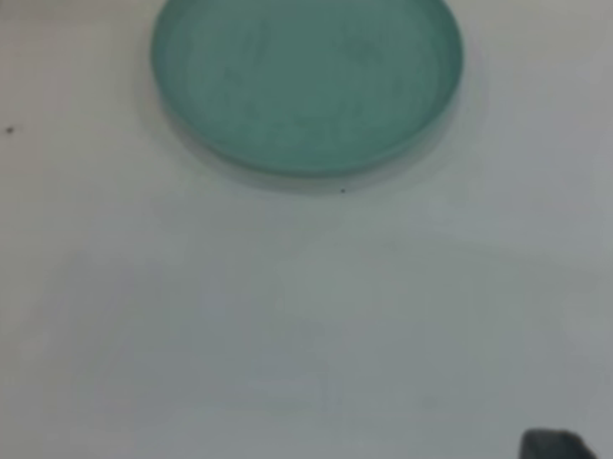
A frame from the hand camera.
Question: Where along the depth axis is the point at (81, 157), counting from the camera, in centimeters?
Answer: 54.8

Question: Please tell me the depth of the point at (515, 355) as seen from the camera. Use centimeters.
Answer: 47.3

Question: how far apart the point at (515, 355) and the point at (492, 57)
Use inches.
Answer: 8.9

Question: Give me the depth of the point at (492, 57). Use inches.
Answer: 23.7

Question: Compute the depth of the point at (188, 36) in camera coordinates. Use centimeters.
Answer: 59.7

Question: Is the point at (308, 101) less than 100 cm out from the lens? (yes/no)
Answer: yes

